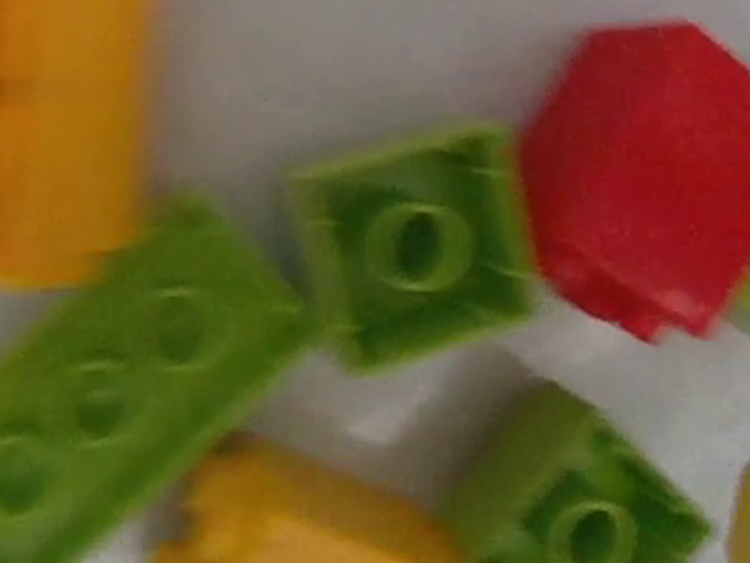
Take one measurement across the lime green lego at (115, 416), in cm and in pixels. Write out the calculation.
Actual size ≈ 3.0 cm
Endpoints: (38, 330), (172, 480)
Size in the image = sqrt((172 - 38)^2 + (480 - 330)^2) = 201 px
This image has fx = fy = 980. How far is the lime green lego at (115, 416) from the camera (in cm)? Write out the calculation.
Distance from the camera = focal length * actual size / size in the image = 980 * 3.0 / 201 = 14.6 cm
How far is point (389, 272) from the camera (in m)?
0.145
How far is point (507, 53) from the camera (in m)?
0.170
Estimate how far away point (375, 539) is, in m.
0.141
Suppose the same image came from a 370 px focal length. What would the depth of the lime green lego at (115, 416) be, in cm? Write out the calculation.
Distance from the camera = focal length * actual size / size in the image = 370 * 3.0 / 201 = 5.5 cm
